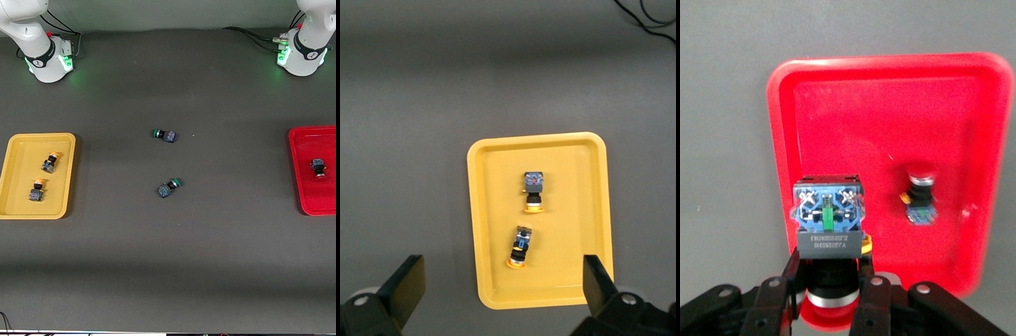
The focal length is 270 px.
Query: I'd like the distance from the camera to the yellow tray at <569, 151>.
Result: 54.3 centimetres
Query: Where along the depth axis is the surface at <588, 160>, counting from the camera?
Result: 54.1 centimetres
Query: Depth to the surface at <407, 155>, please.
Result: 56.3 centimetres
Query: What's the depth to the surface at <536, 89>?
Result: 54.5 centimetres
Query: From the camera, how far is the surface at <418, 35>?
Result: 55.6 centimetres
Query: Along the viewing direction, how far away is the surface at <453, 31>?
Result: 55.2 centimetres
